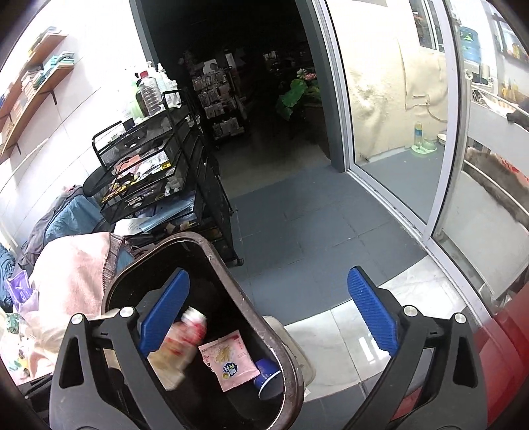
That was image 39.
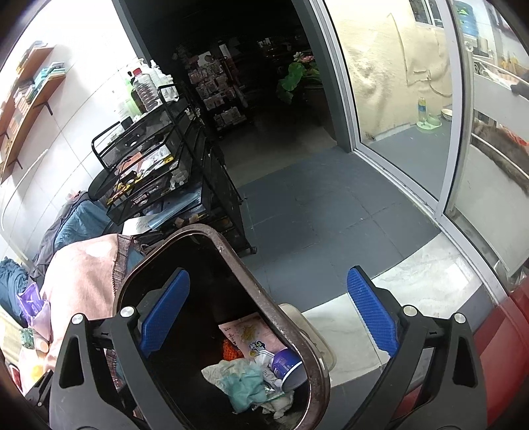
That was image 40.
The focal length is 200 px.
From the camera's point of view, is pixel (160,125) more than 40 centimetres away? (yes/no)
yes

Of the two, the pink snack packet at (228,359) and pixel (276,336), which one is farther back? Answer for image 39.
the pink snack packet at (228,359)

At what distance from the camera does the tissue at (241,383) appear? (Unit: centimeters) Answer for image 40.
27.0 centimetres

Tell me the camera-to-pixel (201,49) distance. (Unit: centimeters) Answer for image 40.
228.5 centimetres

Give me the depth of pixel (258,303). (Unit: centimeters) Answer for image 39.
83.9 centimetres

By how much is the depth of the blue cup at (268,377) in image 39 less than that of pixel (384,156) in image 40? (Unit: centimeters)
84.7 centimetres

